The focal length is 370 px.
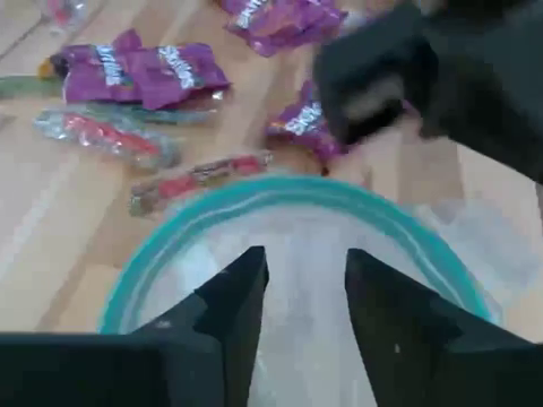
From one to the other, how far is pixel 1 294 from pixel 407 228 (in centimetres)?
18.0

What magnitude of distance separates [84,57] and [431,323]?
0.24 metres

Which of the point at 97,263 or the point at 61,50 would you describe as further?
the point at 61,50

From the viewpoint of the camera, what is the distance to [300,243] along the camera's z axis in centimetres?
16.9

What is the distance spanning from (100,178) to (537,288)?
202mm

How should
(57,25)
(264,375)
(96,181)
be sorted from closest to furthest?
(264,375) < (96,181) < (57,25)

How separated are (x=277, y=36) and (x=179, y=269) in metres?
0.16

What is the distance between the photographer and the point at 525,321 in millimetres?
144

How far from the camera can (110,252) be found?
0.17m

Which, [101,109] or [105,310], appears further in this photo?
[101,109]

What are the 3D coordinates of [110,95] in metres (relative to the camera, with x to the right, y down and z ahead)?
(-0.092, -0.062, 0.208)

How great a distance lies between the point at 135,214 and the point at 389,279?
13.1cm

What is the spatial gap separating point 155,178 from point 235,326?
136 millimetres

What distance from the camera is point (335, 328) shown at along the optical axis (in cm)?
15.0

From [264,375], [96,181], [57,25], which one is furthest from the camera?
[57,25]

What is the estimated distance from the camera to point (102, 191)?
17.5cm

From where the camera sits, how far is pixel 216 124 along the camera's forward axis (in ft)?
0.65

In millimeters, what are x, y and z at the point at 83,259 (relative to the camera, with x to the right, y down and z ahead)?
(-85, 25, 163)

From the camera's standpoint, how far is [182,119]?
0.20m

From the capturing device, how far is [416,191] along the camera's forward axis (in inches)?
7.03

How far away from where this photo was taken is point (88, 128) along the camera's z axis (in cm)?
19.6

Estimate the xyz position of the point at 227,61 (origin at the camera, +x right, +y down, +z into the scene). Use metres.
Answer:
(-0.027, -0.087, 0.225)
